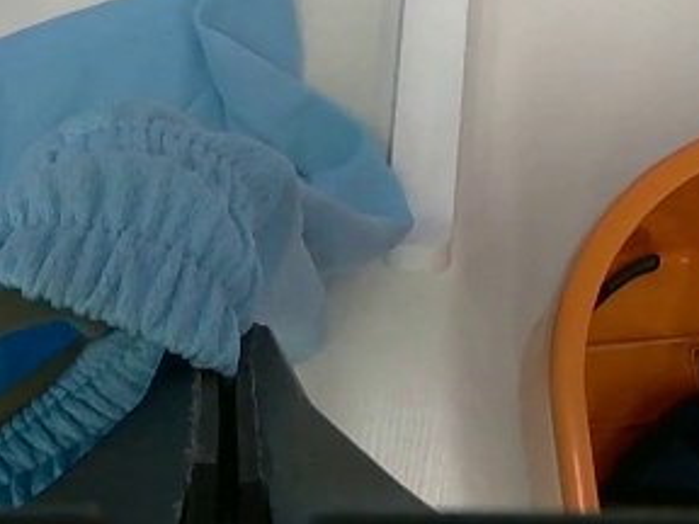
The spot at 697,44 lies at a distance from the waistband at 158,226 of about 38.4cm.
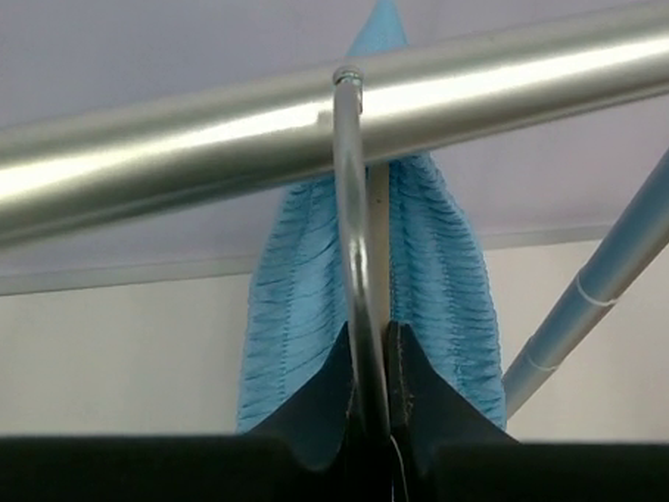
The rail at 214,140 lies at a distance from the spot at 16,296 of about 62.0cm.
